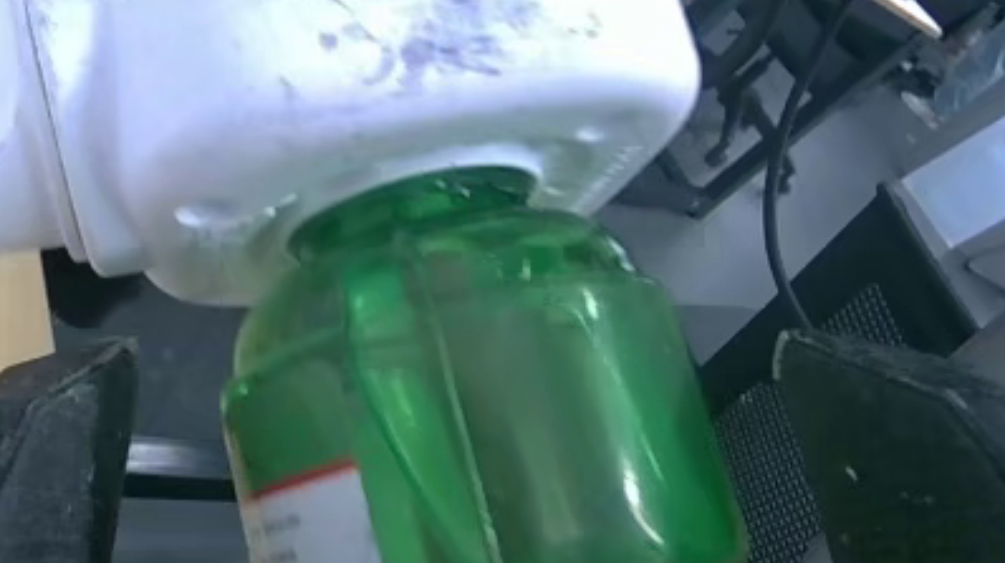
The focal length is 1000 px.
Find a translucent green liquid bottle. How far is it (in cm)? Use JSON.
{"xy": [473, 450], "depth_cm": 8.1}
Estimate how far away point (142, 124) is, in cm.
8.4
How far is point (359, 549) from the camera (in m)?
0.08
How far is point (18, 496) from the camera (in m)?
0.07
